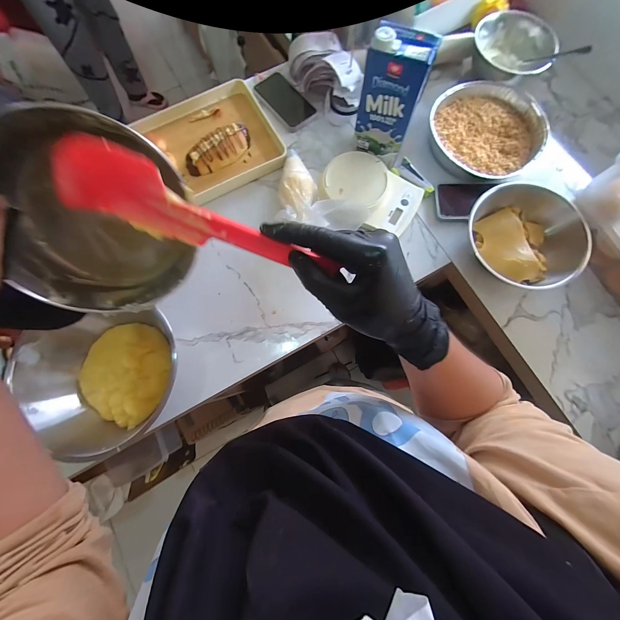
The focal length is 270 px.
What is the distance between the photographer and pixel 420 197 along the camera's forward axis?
1.677 ft

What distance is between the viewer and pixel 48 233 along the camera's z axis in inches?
11.16

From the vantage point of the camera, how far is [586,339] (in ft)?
1.525

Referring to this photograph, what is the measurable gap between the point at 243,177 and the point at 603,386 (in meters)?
0.749

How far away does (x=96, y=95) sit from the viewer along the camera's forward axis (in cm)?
139.1

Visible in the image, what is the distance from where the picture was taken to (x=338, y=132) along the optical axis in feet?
1.871

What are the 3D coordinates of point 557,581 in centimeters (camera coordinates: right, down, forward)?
(10.8, 11.8, 11.5)

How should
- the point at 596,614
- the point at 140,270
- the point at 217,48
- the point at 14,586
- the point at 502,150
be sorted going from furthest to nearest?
the point at 217,48 > the point at 502,150 > the point at 140,270 > the point at 14,586 > the point at 596,614

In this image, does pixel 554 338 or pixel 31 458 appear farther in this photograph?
pixel 554 338

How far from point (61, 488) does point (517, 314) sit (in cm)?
67.0

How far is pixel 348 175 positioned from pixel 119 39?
68.97 inches

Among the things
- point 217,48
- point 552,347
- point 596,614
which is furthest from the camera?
point 217,48

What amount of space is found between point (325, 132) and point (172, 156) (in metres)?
0.327

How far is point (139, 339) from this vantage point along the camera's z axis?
44.9cm

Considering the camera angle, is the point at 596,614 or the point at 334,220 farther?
the point at 334,220

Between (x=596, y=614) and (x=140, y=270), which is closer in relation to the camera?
(x=596, y=614)

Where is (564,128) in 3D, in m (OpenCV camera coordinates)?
(0.552, -0.394, 0.576)

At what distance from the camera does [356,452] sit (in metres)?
0.181

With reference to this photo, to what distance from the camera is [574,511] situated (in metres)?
0.147

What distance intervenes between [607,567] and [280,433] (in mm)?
186

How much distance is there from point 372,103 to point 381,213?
17.4cm

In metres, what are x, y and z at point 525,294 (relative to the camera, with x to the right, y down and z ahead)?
(0.394, -0.028, 0.484)

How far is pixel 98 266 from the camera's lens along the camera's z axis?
31.8 cm
